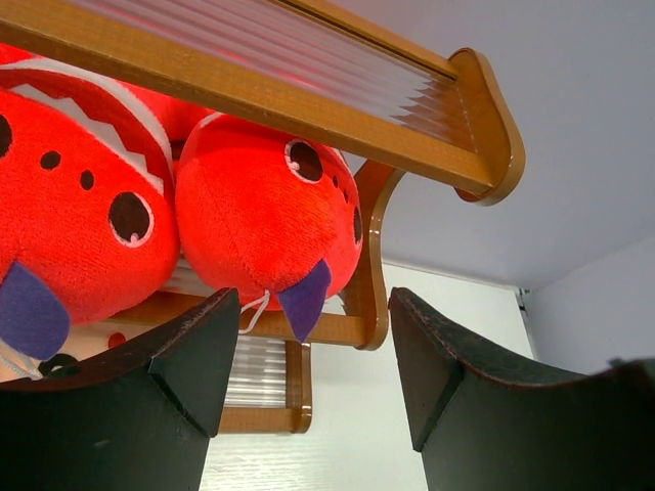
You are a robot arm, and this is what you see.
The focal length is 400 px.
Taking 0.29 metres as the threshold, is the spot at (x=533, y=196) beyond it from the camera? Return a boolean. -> True
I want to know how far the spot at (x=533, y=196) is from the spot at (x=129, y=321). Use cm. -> Approximately 42.6 centimetres.
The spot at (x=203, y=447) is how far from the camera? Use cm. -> Roughly 11.1 centimetres from the viewpoint.
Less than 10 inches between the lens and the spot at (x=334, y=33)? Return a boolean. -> True
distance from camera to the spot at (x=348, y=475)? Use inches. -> I'd say 15.3 inches.
